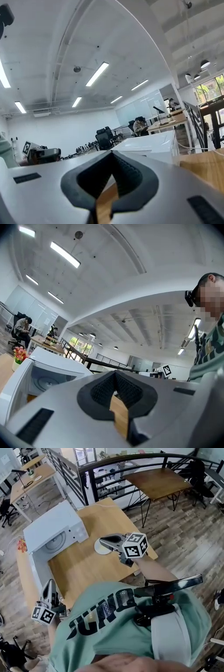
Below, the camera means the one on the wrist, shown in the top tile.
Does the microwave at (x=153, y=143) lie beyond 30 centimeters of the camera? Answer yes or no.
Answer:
yes
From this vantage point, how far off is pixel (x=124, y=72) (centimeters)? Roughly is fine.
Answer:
421 centimeters
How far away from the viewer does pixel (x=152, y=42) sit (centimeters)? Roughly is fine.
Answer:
240 centimeters
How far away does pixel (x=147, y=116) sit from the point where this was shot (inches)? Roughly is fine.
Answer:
201 inches
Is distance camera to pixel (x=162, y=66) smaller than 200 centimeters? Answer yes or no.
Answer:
no
